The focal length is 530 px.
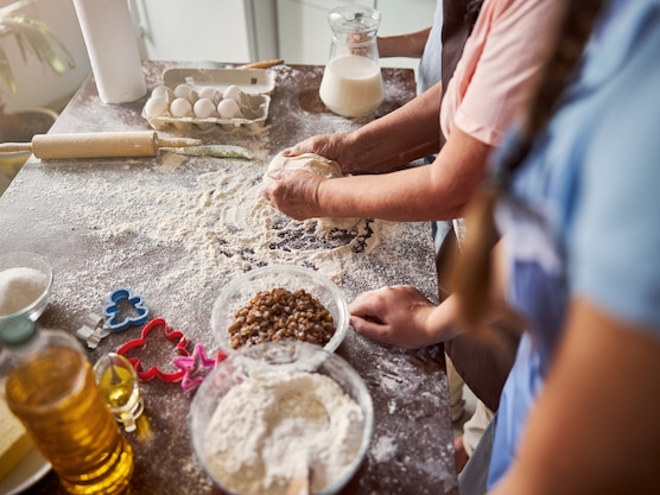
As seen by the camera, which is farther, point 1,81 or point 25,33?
point 1,81

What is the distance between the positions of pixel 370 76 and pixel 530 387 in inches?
39.3

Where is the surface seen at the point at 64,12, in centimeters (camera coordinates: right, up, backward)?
(-144, 127, -290)

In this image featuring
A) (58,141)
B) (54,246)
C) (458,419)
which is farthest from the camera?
(458,419)

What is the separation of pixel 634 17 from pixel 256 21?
2.66m

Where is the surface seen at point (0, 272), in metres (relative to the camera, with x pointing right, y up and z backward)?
(-0.64, -0.05, -1.04)

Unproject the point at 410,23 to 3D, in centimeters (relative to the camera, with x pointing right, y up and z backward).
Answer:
(38, 108, -252)

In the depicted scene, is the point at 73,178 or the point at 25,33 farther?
the point at 25,33

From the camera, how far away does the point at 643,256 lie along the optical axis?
32 cm

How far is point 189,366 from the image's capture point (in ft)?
2.92

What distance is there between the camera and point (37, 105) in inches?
114

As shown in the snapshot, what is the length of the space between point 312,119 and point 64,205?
2.25 feet

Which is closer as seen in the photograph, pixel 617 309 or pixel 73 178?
pixel 617 309

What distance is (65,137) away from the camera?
1358mm

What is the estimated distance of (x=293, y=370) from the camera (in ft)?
2.61

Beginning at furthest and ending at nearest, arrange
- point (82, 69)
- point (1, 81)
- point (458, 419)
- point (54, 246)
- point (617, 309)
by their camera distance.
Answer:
point (82, 69) > point (1, 81) > point (458, 419) > point (54, 246) > point (617, 309)

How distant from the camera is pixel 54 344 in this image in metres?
0.66

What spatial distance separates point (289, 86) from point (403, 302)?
0.96 meters

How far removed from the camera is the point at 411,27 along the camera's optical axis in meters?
2.53

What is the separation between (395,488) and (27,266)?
810 mm

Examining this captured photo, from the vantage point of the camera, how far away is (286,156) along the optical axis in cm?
128

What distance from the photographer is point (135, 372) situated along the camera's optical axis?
2.85 feet

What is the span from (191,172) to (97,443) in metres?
0.79
